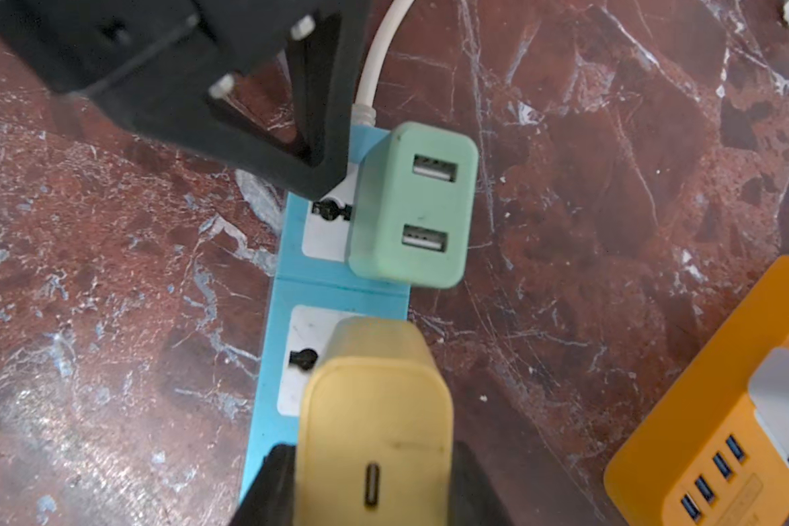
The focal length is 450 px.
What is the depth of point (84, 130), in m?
0.174
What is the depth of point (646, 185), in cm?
23.0
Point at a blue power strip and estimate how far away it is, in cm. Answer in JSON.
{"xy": [320, 293], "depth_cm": 15.7}
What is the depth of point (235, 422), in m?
0.175
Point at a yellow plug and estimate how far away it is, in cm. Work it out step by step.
Location: (374, 453)
Endpoints: (296, 458), (450, 464)
Span in the image = sqrt((450 - 296)^2 + (464 - 458)^2) = 154 px
Real span ≈ 2.7 cm
Distance = focal length * real span / span in the image = 450 * 2.7 / 154 = 7.9 cm
